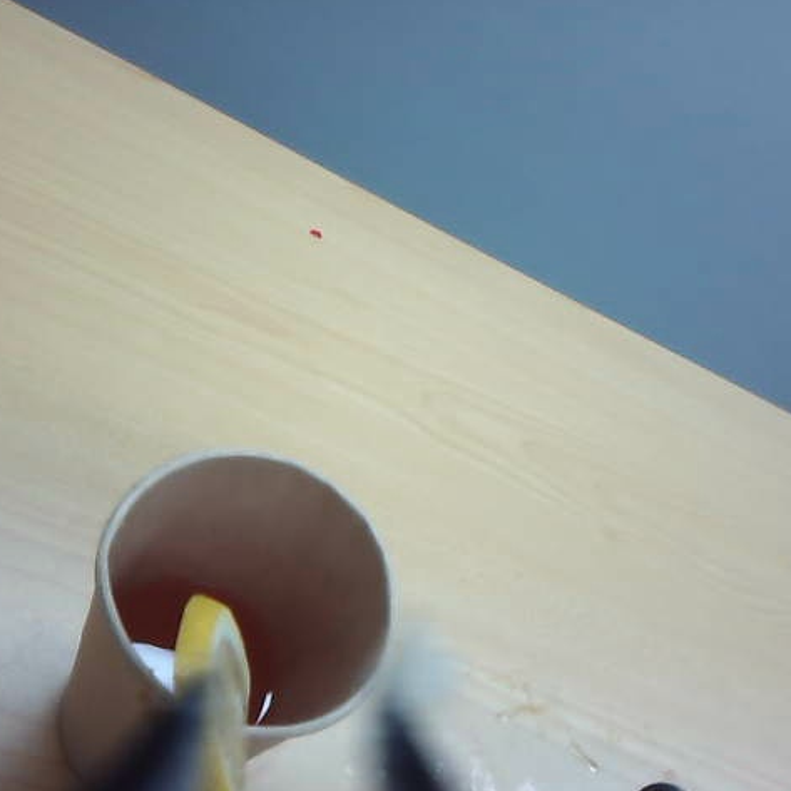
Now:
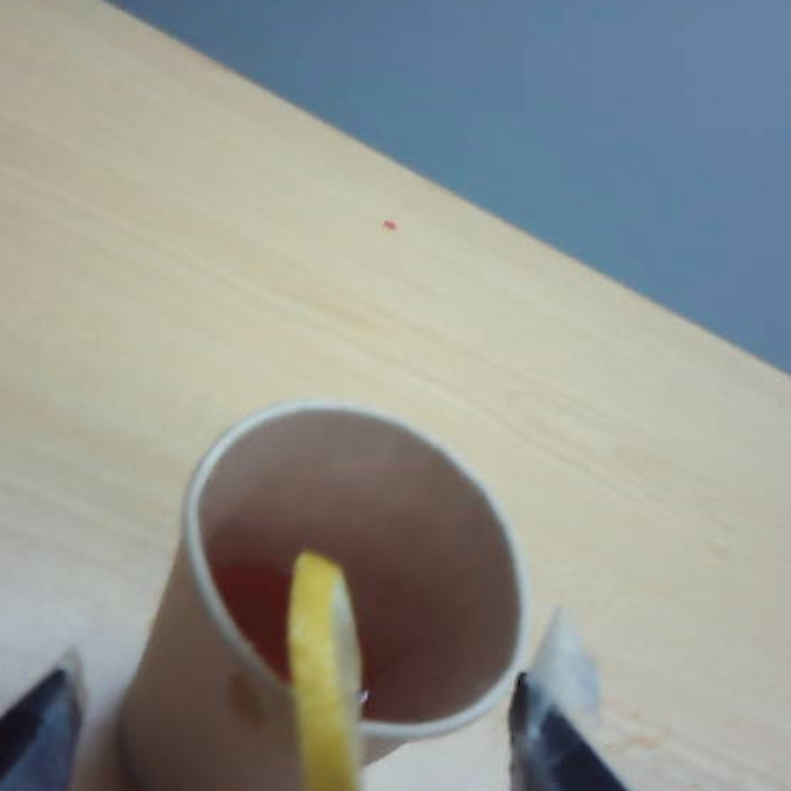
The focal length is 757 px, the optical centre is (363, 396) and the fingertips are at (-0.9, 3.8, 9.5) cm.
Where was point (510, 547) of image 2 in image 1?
[386, 567]
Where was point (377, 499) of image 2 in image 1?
[277, 525]
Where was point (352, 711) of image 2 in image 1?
[235, 730]
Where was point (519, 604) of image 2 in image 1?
[388, 617]
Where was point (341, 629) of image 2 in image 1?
[224, 660]
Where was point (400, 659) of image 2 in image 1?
[298, 657]
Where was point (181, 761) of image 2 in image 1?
[108, 753]
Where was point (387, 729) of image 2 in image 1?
[269, 731]
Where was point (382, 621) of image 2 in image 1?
[283, 624]
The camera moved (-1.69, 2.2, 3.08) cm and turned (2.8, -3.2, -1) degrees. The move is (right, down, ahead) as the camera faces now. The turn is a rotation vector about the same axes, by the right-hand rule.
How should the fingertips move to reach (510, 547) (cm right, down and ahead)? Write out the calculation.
Match in image 1: (386, 567)
Lens distortion: small
Corrected for the turn = (386, 567) rotated by (-2.8, 3.2, 1) degrees = (426, 608)
Parallax in x = 426 − 510 = -84 px
Pixels from centre = 426 − 363 = 63 px
Depth = (focal length × move right − pixels from centre × move ahead) ÷ parallax = (757 × (-1.69) − 63 × 3.08) ÷ (-84) = (-1279.33 − 194.04) ÷ (-84) = -1473.37 ÷ (-84) = 17.5 cm
Right of the camera = (x − centre x) × depth ÷ focal length = (510 − 363) × 17.5 ÷ 757 = 3.4 cm
Down from the camera = (y − centre y) × depth ÷ focal length = (547 − 396) × 17.5 ÷ 757 = 3.5 cm
Offset = (right, down, depth) − fingertips = (3.4, 3.5, 17.5) − (-0.9, 3.8, 9.5) = (4.3, -0.3, 8.0) cm
Between the fingers? no
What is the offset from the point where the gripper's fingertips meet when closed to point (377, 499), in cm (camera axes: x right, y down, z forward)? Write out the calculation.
Match in image 1: (277, 525)
Lens distortion: small
Corrected for the turn = (277, 525) rotated by (-2.8, 3.2, 1) degrees = (316, 562)
Parallax in y = 562 − 499 = 63 px
Pixels from centre = 562 − 396 = 166 px
Depth = (focal length × move down − pixels from centre × move ahead) ÷ parallax = (757 × 2.2 − 166 × 3.08) ÷ 63 = (1665.4 − 511.28) ÷ 63 = 1154.12 ÷ 63 = 18.3 cm
Right of the camera = (x − centre x) × depth ÷ focal length = (377 − 363) × 18.3 ÷ 757 = 0.3 cm
Down from the camera = (y − centre y) × depth ÷ focal length = (499 − 396) × 18.3 ÷ 757 = 2.5 cm
Offset = (right, down, depth) − fingertips = (0.3, 2.5, 18.3) − (-0.9, 3.8, 9.5) = (1.2, -1.3, 8.8) cm
Between the fingers? no
